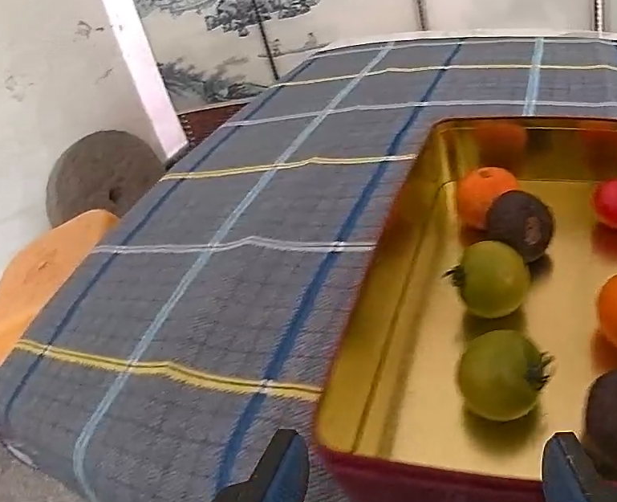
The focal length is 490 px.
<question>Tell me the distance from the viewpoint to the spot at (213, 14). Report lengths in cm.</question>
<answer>Around 142.9 centimeters.</answer>
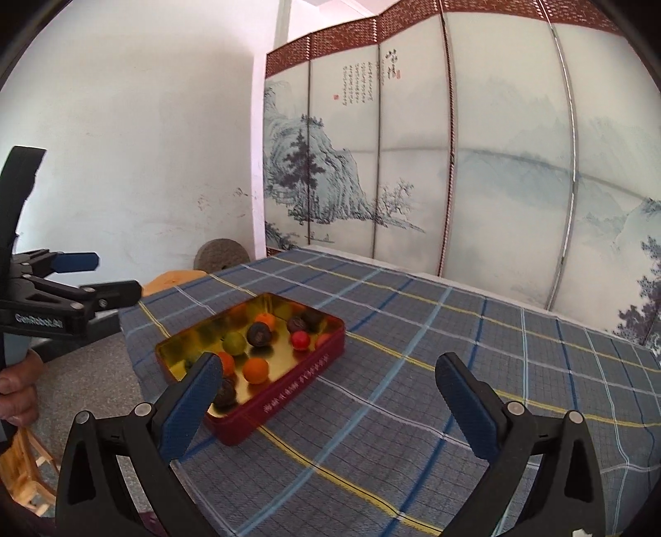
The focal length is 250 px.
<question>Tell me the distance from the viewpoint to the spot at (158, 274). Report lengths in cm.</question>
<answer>Around 147.3 centimeters.</answer>
